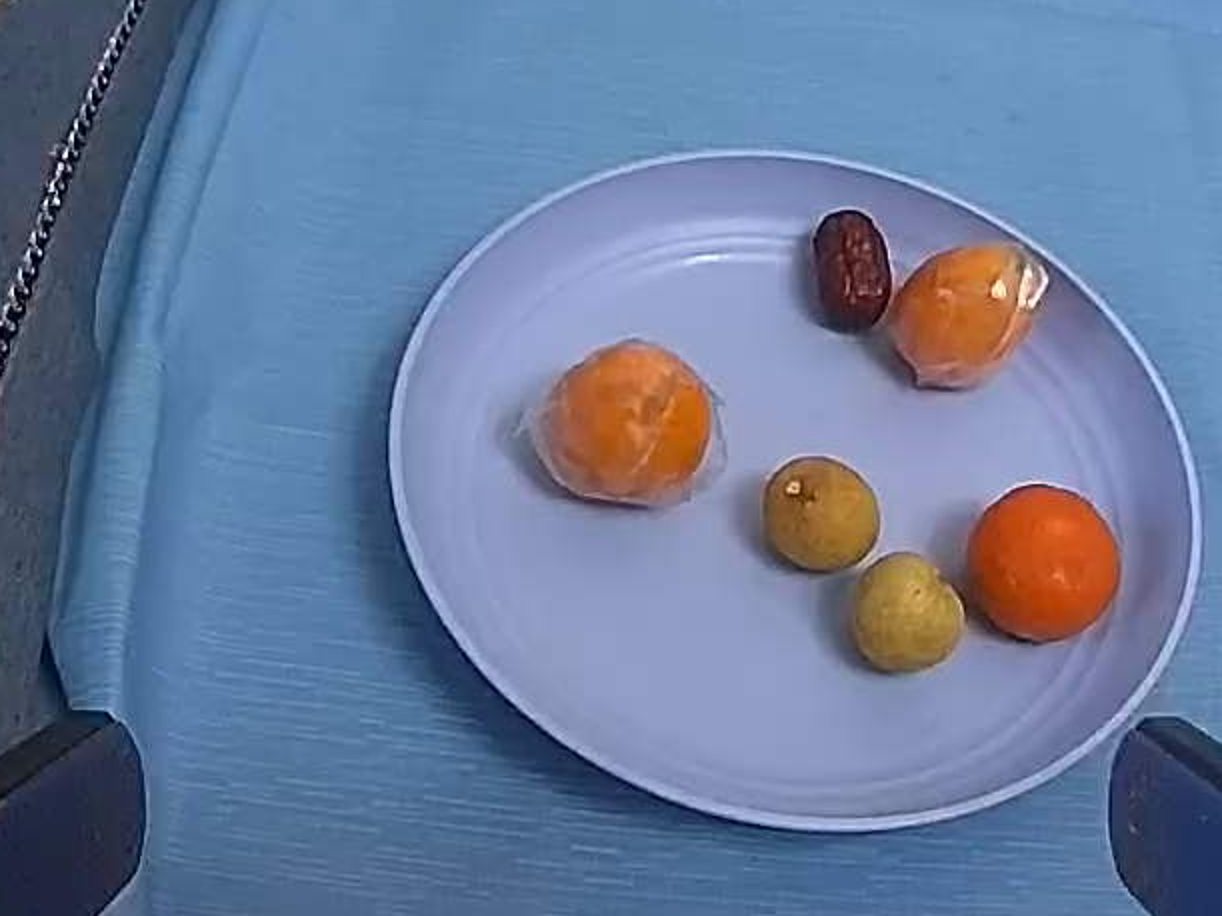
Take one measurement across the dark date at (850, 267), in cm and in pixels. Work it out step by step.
Actual size ~ 3.4 cm
Edge pixels: (843, 208), (858, 333)
Size in the image = sqrt((858 - 843)**2 + (333 - 208)**2) = 126 px
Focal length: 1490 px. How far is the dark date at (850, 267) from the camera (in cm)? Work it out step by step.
Depth = focal length * actual size / size in the image = 1490 * 3.4 / 126 = 40.2 cm
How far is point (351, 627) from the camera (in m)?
0.329
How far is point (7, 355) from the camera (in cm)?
31.9
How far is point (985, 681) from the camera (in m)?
0.333
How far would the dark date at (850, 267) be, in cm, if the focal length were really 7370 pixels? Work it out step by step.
Depth = focal length * actual size / size in the image = 7370 * 3.4 / 126 = 198.9 cm
